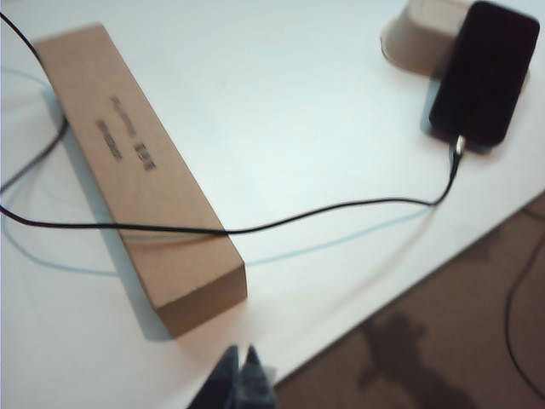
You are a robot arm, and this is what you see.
The estimated depth of the counter at [281, 129] from the camera is 42.2cm.
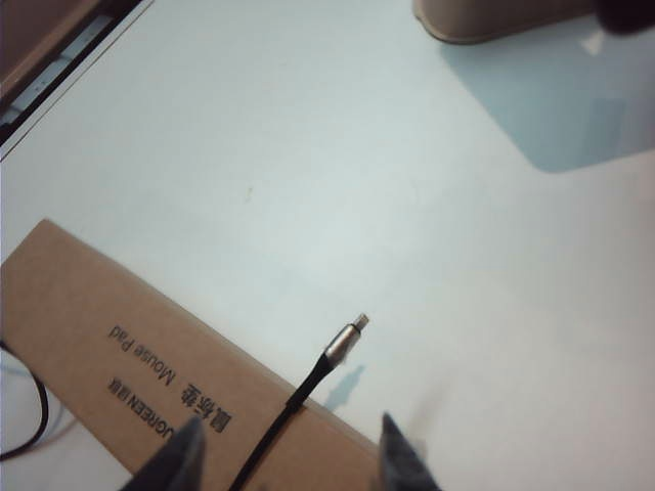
The estimated depth of the cardboard box at [155, 378] from the camera is 22.4cm.
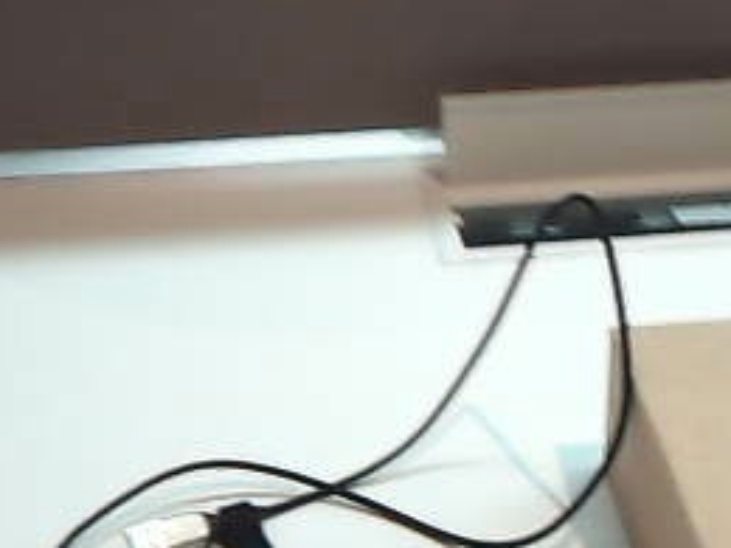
The estimated depth of the surface at [94, 251] from the camera is 71.7cm.
